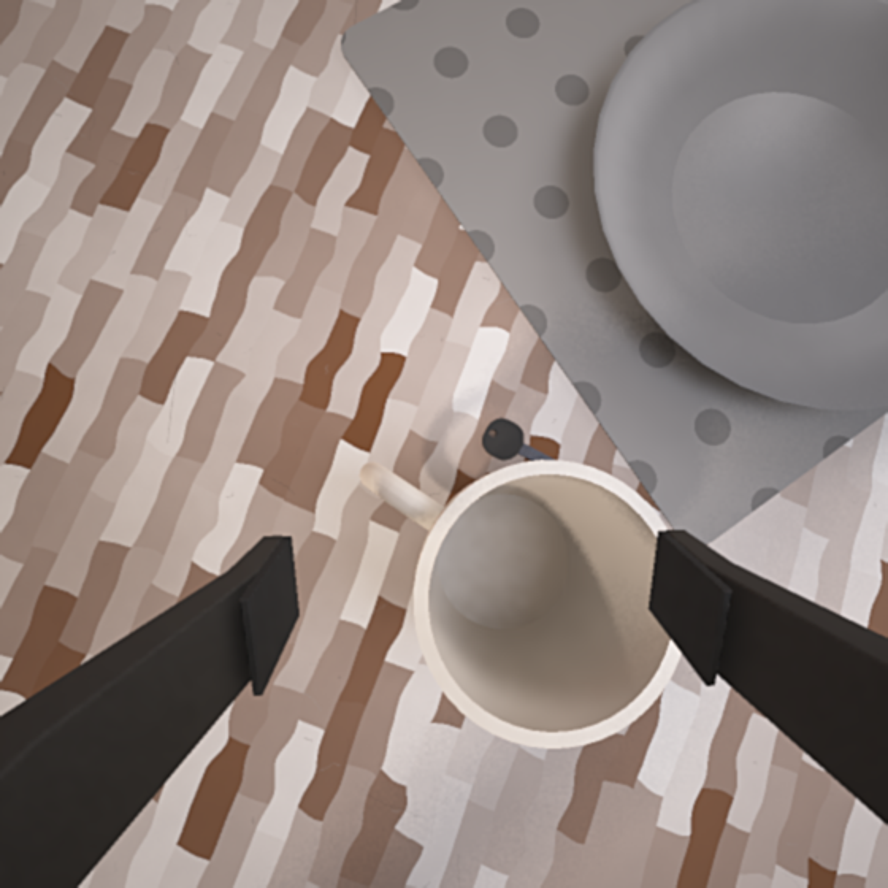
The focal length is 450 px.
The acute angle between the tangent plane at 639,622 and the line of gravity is 2°.
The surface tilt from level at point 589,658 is 87°.
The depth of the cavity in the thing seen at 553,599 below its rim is 0.09 metres.
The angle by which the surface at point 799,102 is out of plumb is 89°.
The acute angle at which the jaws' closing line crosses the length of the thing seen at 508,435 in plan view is 29°.
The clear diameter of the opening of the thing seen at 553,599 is 0.08 metres.
